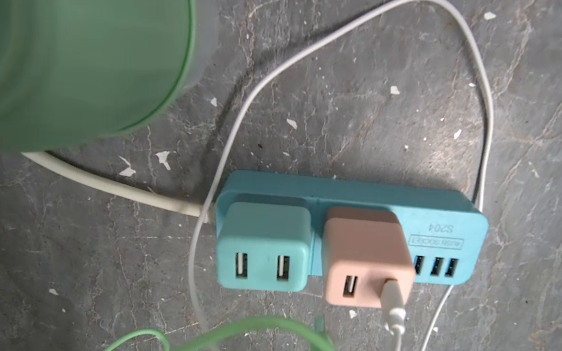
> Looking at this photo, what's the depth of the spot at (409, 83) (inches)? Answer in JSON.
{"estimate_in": 7.1}
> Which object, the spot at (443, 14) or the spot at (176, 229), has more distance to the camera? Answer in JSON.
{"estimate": "spot at (176, 229)"}
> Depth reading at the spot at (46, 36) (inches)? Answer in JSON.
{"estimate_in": 3.2}
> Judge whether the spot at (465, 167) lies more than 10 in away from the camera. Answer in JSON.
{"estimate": false}
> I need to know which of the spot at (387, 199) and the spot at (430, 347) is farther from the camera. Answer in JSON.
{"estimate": "spot at (430, 347)"}
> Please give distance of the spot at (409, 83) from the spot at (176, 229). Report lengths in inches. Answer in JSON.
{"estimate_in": 6.6}
